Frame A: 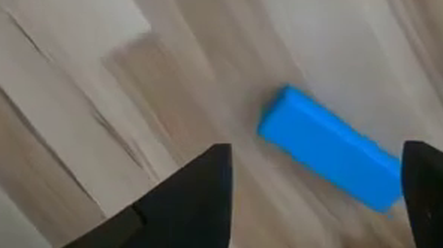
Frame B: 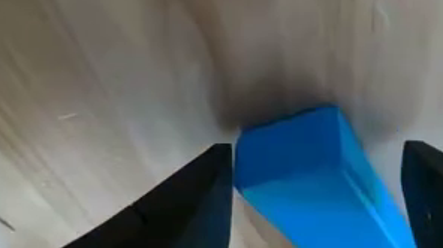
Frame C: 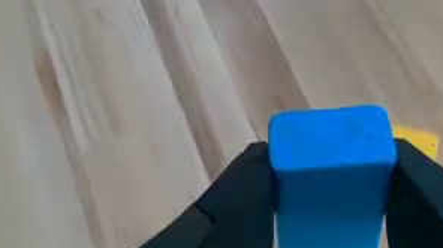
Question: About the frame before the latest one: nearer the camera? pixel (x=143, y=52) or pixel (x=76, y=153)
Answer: pixel (x=143, y=52)

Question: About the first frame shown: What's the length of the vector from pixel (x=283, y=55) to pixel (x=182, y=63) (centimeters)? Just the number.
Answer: 4.9

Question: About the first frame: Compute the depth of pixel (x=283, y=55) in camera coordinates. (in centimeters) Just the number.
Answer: 22.2

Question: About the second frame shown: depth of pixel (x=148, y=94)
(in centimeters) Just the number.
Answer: 10.0

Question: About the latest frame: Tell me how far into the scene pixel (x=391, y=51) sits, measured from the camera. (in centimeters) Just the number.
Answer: 33.9

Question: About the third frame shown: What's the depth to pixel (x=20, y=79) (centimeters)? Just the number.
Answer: 42.3

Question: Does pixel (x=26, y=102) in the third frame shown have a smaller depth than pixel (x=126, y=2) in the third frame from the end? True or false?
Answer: False

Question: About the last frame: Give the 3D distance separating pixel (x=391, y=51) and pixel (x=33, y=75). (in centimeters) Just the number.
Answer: 28.9

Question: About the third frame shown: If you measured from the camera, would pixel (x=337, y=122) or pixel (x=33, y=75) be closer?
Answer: pixel (x=337, y=122)

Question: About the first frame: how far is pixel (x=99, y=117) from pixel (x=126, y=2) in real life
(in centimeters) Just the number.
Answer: 6.3

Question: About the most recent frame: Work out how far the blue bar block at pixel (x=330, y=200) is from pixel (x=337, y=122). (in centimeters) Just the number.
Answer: 1.6

